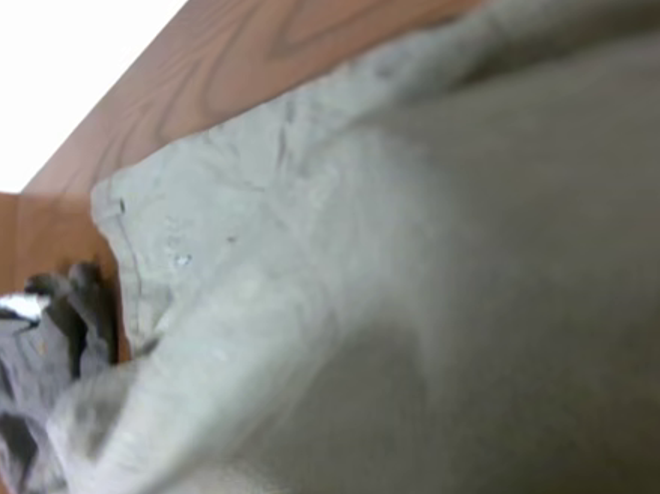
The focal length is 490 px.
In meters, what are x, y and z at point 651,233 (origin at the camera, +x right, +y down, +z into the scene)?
(0.101, -0.004, 0.142)

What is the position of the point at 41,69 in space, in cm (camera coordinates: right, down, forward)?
(-31.0, -19.2, 55.8)

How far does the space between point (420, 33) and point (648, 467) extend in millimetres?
196

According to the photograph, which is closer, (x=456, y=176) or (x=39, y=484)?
(x=456, y=176)

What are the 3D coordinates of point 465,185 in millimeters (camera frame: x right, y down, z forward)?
(54, -25, 190)

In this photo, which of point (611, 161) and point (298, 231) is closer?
point (611, 161)

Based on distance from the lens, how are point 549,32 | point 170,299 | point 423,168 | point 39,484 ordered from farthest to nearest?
point 39,484 > point 170,299 > point 423,168 > point 549,32

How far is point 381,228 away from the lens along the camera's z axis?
0.222 m

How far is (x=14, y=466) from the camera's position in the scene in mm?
632

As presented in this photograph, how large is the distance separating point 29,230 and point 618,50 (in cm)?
99.9

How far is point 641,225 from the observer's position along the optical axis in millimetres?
144

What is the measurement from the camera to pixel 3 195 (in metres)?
1.032

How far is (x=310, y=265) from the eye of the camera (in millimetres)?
266

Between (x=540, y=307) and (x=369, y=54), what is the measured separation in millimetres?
155

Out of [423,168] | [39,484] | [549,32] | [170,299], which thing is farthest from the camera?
[39,484]

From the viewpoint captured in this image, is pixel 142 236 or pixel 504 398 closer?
pixel 504 398

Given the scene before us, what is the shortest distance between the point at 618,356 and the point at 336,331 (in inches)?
5.40

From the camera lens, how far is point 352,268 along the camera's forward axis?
239 mm

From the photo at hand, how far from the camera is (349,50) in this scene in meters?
0.265

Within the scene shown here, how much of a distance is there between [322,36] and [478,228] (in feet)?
0.541

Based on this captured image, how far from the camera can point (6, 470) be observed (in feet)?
2.119

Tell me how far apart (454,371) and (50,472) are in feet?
1.899

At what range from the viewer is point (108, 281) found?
1.858ft
